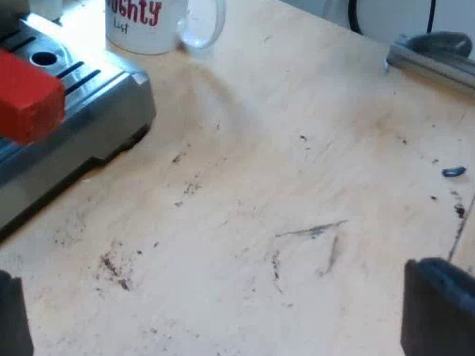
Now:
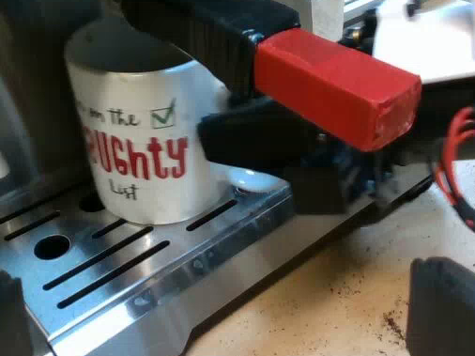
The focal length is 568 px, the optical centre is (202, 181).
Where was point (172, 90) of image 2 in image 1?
out of view
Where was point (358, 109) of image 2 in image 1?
[7, 112]
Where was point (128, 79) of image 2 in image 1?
out of view
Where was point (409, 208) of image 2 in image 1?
[125, 158]
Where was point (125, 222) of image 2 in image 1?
out of view
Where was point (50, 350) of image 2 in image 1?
out of view
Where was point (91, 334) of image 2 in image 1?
out of view
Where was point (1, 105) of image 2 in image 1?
out of view
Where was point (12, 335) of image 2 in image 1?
on the gripper
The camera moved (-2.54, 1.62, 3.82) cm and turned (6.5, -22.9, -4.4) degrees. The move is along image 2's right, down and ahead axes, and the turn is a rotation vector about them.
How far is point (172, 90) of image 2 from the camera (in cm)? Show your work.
Same point in image 1: out of view, so can't triangulate
Estimated depth ~ 26.9 cm
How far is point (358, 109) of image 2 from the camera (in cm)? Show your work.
Same point in image 1: (7, 112)
Lens distortion: small
Corrected for the turn = (7, 112) rotated by (-6.5, 22.9, 4.4) degrees = (245, 174)
Disparity in x = 245 - 358 = -113 px
Pixels from centre = 245 - 202 = 43 px
Depth = (focal length * move right - pixels from centre * move ahead) / disparity = (568 * (-2.54) - 43 * 3.82) / (-113) = (-1442.72 - 164.26) / (-113) = -1606.98 / (-113) = 14.2 cm
